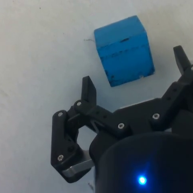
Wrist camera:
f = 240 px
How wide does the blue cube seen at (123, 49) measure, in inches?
2 inches

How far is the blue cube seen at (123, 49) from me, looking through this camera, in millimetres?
237 millimetres

